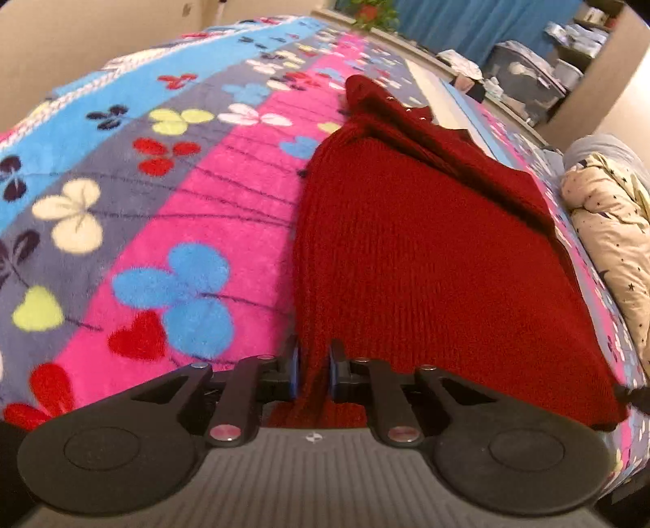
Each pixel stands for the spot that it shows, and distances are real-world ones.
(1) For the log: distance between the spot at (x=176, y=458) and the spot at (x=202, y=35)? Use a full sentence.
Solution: A string stretched from the spot at (x=176, y=458) to the spot at (x=202, y=35) would measure 28.3 inches.
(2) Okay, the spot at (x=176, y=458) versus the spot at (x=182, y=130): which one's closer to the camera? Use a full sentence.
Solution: Of the spot at (x=182, y=130) and the spot at (x=176, y=458), the one nearer the lens is the spot at (x=176, y=458).
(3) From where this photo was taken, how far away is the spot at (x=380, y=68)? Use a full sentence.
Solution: The range from the camera to the spot at (x=380, y=68) is 29.6 inches.
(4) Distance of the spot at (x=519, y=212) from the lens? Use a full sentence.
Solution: From the viewpoint of this photo, the spot at (x=519, y=212) is 15.5 inches away.
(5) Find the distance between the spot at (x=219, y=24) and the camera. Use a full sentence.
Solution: The camera sees the spot at (x=219, y=24) at a depth of 54.5 inches.
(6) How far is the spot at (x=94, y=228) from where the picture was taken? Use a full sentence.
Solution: In this image, the depth of the spot at (x=94, y=228) is roughly 6.1 inches.
